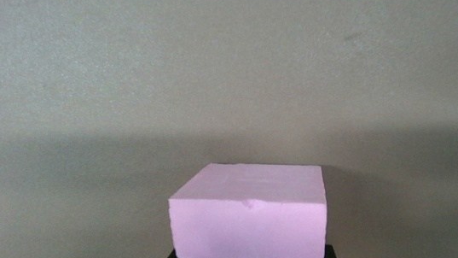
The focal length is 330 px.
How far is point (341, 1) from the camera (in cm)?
18.1
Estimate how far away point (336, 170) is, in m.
0.19
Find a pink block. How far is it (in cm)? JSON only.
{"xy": [247, 217], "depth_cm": 12.8}
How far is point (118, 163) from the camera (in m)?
0.19
